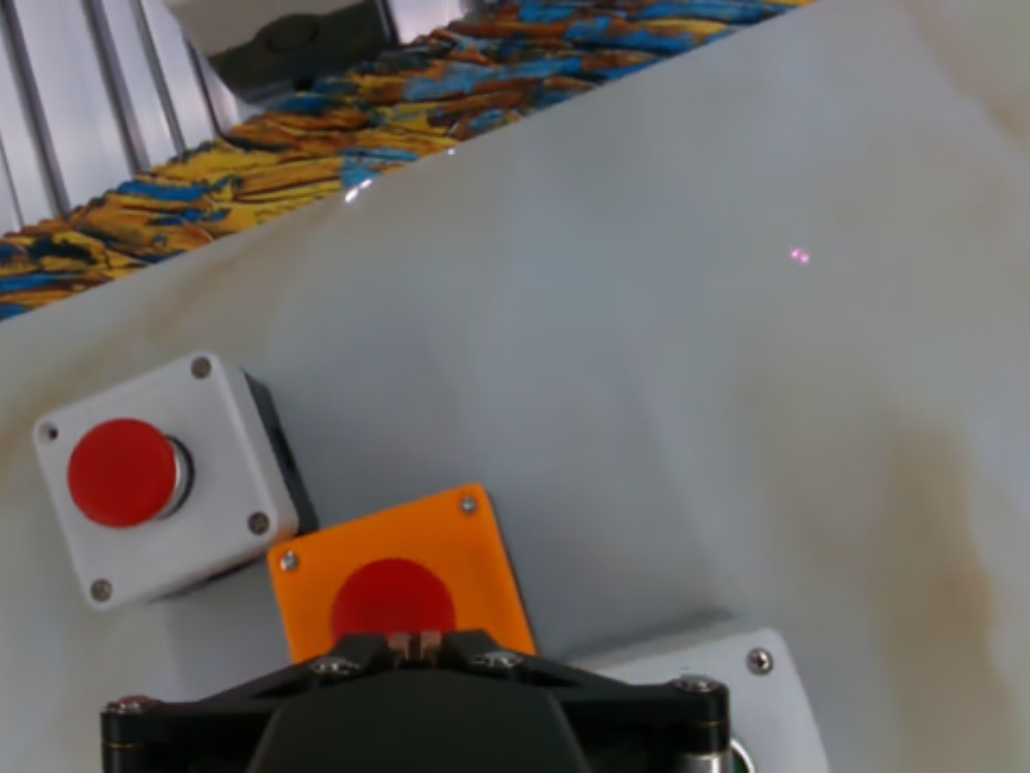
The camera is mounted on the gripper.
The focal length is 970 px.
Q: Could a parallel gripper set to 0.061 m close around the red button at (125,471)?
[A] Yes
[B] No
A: [A] Yes
